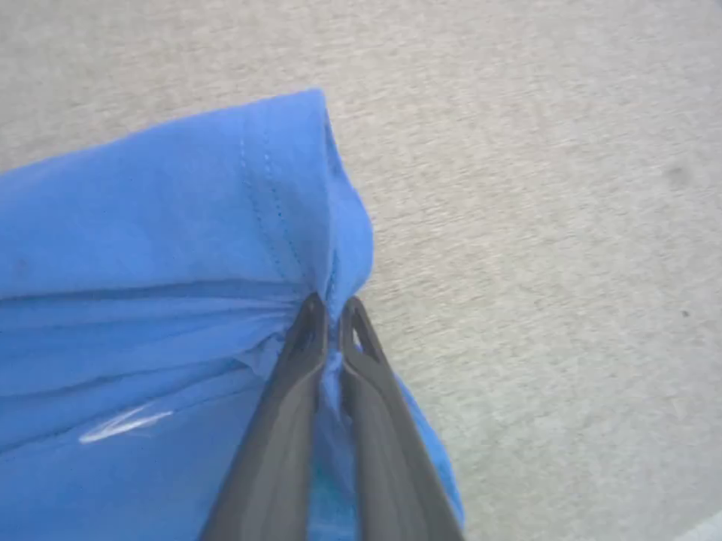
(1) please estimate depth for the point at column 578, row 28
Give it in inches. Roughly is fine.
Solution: ~6 inches.
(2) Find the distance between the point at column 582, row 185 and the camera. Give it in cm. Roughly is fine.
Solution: ~15 centimeters.
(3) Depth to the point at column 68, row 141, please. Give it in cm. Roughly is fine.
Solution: ~11 centimeters.
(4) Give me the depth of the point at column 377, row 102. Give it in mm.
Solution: ~135 millimeters.
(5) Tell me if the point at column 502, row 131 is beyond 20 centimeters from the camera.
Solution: No.
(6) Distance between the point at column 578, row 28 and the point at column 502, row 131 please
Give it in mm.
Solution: ~64 millimeters.
